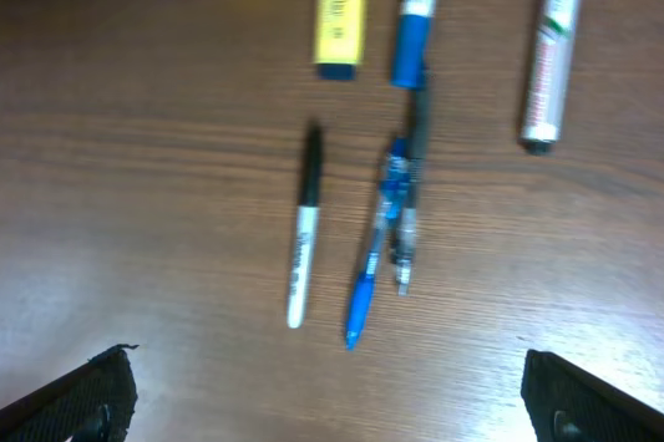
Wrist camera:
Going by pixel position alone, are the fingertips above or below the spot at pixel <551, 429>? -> above
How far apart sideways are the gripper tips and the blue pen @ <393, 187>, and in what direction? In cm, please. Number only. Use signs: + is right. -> +3.6
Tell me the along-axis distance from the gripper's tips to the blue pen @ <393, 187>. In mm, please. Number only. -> 166
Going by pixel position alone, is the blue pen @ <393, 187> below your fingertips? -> no
